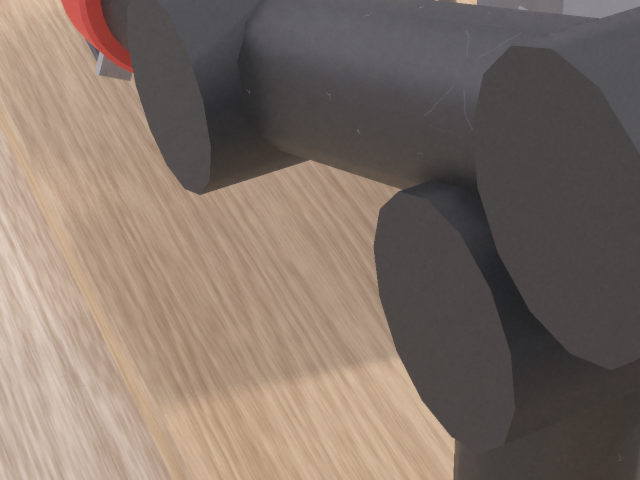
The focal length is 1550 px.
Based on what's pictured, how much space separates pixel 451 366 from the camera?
1.488ft

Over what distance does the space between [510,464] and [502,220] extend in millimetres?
113

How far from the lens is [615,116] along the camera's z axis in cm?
33.3

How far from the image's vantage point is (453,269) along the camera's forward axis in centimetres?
43.2

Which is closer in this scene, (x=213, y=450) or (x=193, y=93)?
(x=193, y=93)

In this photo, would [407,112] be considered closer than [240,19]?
Yes

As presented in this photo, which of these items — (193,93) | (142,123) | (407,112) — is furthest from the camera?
(142,123)

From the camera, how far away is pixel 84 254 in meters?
0.801

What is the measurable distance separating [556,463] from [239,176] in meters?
0.176

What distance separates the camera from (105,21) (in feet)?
2.280

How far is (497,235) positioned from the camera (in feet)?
1.315

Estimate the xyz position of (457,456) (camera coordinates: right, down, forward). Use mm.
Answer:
(45, 72, 511)

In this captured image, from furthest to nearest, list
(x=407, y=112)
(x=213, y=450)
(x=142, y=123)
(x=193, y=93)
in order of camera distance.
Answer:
(x=142, y=123)
(x=213, y=450)
(x=193, y=93)
(x=407, y=112)

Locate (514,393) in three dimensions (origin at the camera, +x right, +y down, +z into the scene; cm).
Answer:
(5.3, 4.2, 42.1)

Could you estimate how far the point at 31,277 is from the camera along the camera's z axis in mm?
2055

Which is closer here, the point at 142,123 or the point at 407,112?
the point at 407,112

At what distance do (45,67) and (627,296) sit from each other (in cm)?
65.2

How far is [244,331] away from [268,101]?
236 millimetres

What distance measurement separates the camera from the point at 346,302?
765 mm

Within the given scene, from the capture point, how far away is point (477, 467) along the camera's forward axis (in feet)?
1.617

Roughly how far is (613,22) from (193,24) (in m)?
0.222

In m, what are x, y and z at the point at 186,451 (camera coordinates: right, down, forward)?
(-0.059, 0.094, 0.688)

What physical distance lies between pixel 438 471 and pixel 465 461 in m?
0.177
